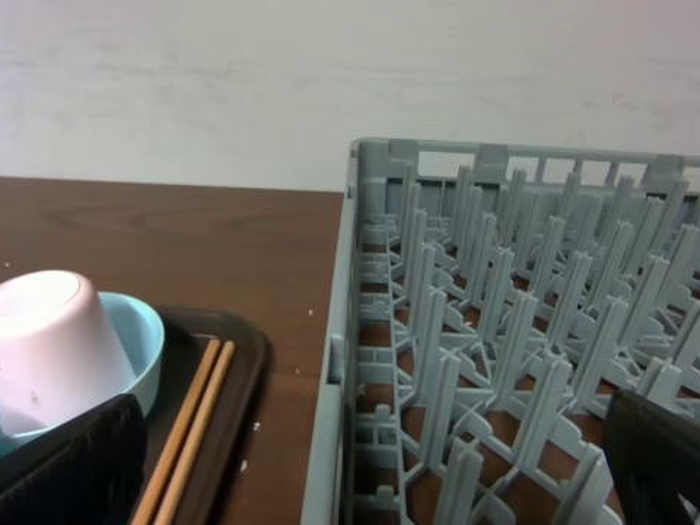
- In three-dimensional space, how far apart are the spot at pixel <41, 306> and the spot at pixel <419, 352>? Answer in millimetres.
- 215 mm
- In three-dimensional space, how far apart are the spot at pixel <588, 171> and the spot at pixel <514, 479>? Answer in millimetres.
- 372 mm
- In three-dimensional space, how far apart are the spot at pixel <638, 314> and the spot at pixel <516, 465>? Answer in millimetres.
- 154 mm
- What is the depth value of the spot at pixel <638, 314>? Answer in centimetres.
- 33.3 cm
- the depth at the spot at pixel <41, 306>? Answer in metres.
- 0.246 m
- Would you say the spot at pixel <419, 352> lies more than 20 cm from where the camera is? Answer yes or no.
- yes
